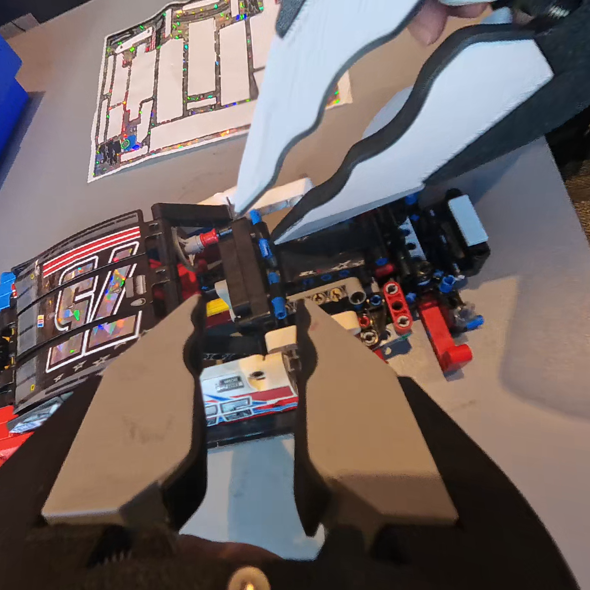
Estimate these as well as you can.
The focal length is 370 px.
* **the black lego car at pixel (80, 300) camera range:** 152 mm
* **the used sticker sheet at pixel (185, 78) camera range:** 297 mm
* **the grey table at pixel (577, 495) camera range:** 153 mm
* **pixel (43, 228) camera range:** 273 mm
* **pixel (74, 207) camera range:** 275 mm
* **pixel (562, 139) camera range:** 777 mm
